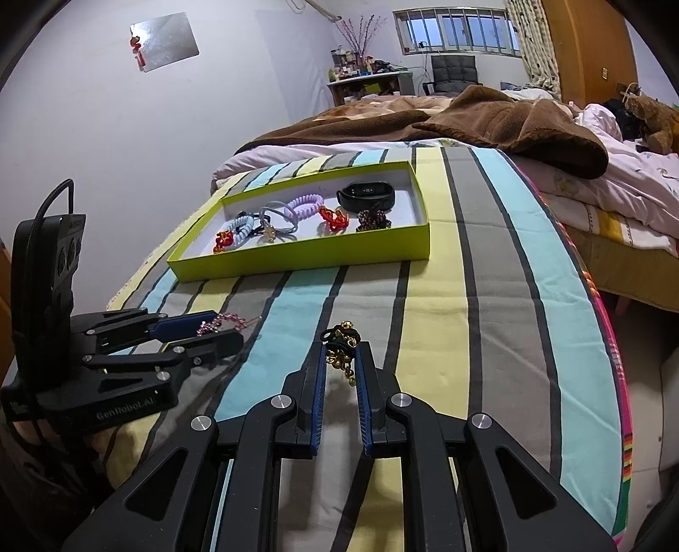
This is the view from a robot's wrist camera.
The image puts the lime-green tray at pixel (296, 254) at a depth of 217 mm.
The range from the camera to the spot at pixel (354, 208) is 272 mm.
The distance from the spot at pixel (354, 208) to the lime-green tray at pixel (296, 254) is 95 mm.
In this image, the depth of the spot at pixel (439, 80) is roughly 1720 mm.
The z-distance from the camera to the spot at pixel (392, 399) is 77 mm.
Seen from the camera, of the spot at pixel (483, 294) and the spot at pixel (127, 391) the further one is the spot at pixel (483, 294).
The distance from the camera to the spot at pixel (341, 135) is 724 mm.
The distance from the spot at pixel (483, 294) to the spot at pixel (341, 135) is 741 mm.
